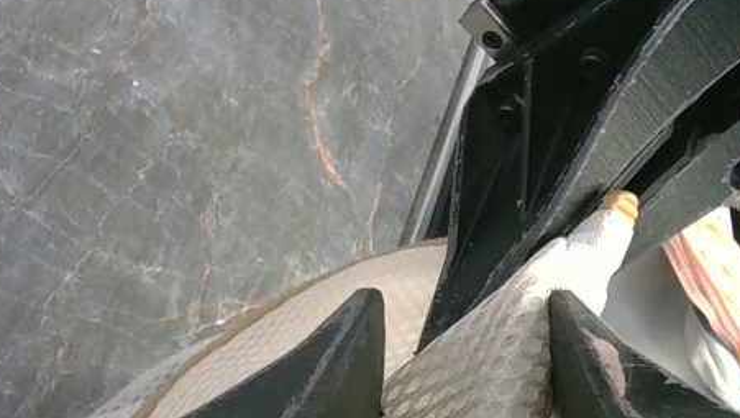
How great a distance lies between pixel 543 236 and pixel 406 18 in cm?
51.3

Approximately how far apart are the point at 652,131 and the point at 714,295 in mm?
671

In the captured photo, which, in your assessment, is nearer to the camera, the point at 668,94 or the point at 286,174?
the point at 668,94

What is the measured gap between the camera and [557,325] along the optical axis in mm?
119

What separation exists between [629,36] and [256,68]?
0.346 m

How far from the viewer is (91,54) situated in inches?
15.41

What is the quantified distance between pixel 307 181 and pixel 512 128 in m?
0.293

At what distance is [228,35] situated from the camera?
470mm

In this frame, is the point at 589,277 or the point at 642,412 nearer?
the point at 642,412

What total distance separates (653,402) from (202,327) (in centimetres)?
31.4

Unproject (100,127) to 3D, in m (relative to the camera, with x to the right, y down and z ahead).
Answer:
(-0.133, -0.041, 0.378)

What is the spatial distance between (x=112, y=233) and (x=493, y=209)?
0.793ft

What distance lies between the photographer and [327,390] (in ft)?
0.304

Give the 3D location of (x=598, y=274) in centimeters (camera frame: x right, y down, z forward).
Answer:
(4.8, 1.4, 14.3)

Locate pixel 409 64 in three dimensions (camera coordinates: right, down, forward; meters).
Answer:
(0.035, -0.123, 0.608)

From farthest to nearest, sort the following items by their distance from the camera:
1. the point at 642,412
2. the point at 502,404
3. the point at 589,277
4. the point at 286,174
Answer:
the point at 286,174, the point at 589,277, the point at 502,404, the point at 642,412

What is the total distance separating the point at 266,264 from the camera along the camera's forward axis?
41.5 centimetres

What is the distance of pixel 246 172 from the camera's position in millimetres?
432

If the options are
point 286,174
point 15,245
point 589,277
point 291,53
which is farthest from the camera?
point 291,53

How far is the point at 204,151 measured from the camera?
417 mm

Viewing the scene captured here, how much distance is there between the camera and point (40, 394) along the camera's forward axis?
0.308 metres

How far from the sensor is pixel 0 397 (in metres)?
0.297
